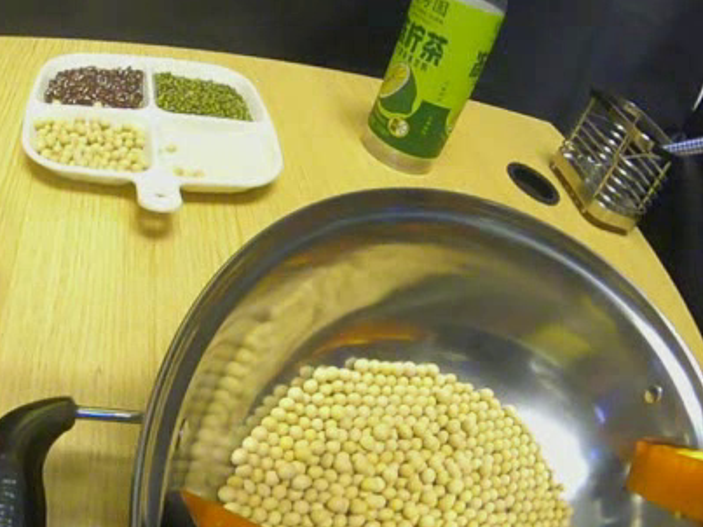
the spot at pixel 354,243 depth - 214 mm
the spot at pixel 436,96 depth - 369 mm
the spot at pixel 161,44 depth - 526 mm
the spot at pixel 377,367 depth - 246 mm
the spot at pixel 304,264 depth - 198 mm
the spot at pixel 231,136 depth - 348 mm
